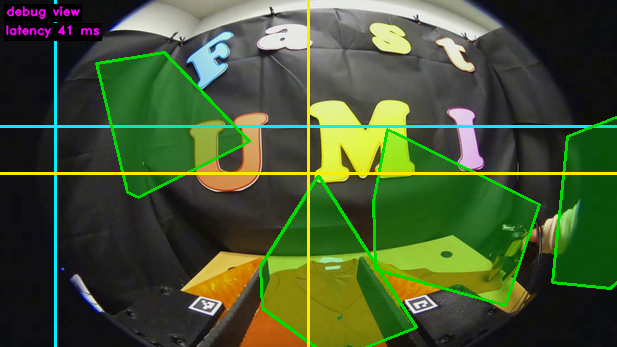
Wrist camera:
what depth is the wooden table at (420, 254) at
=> Approx. 20.9 inches.
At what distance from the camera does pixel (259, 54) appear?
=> Approx. 22.5 inches.
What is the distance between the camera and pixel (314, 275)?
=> Approx. 19.9 inches.
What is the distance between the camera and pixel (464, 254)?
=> Approx. 17.4 inches.
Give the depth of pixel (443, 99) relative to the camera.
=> Approx. 20.6 inches.
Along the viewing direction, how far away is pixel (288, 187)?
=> Approx. 23.0 inches.
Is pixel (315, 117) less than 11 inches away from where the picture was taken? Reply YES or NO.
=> NO.
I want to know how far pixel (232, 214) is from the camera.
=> Approx. 23.8 inches.
